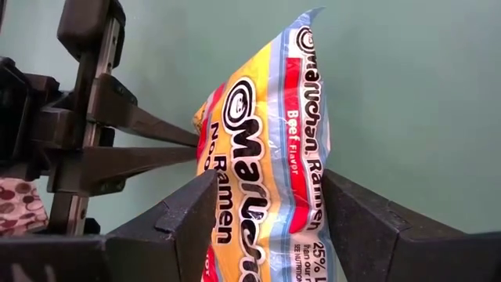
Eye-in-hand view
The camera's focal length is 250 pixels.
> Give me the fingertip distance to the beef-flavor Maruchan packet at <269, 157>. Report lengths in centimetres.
1.6
